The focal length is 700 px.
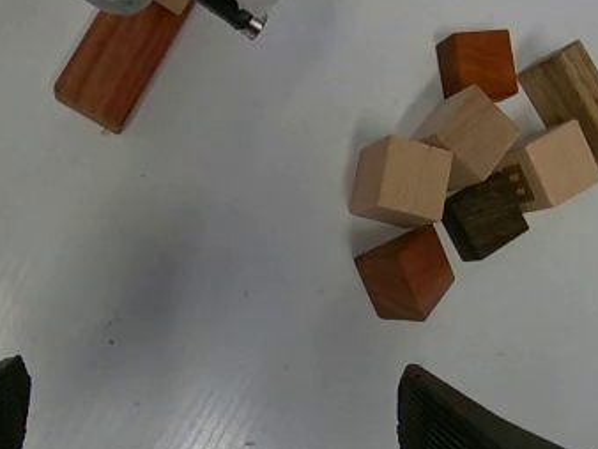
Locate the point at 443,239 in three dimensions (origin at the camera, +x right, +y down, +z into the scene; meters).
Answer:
(0.065, 0.007, 0.323)

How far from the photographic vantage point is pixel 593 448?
338 millimetres

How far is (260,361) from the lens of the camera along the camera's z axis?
290mm

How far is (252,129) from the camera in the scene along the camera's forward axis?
0.985 ft

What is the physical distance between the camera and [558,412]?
333mm

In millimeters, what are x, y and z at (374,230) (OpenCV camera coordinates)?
(33, 3, 313)

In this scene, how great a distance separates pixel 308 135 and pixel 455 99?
0.06m

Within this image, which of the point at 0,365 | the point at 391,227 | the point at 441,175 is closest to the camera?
the point at 0,365

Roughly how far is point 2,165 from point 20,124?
0.70 inches

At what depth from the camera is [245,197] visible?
29.6cm

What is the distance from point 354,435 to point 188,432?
0.07 metres

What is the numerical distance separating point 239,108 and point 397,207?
79 millimetres

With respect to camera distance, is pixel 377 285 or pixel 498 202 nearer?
pixel 377 285

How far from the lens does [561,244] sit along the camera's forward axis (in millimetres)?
343

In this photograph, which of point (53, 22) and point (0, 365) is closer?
point (0, 365)

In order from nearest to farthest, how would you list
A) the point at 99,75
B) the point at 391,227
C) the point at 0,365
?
the point at 0,365 < the point at 99,75 < the point at 391,227

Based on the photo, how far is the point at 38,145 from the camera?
272 mm

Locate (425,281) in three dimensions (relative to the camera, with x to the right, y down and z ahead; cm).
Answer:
(5.1, 2.4, 29.0)

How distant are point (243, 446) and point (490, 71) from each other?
197 millimetres

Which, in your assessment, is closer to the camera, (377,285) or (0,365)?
(0,365)

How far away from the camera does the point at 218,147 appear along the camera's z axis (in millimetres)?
295

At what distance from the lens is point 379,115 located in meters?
0.32

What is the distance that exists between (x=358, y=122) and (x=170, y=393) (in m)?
0.14
